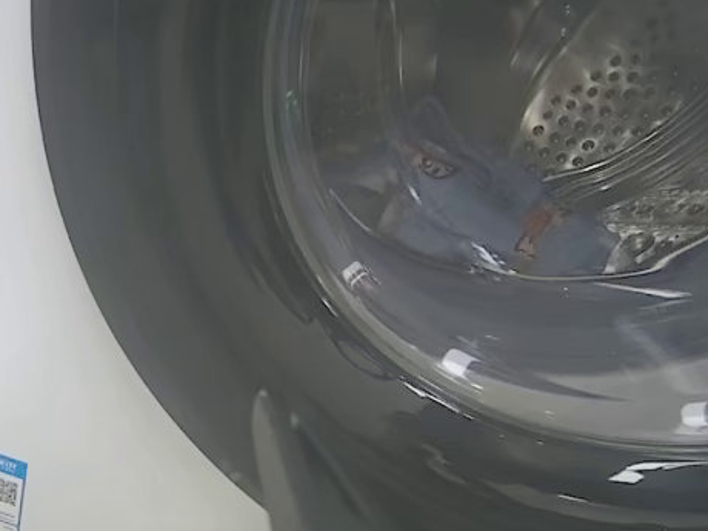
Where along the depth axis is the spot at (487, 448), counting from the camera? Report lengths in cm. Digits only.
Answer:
39.7
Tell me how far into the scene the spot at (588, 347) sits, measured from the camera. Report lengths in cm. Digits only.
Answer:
42.3
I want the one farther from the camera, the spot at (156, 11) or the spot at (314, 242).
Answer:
spot at (314, 242)
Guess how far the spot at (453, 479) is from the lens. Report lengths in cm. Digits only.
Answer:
39.3
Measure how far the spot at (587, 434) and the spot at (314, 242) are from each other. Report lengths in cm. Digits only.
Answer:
16.2
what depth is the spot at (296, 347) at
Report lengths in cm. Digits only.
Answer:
37.2
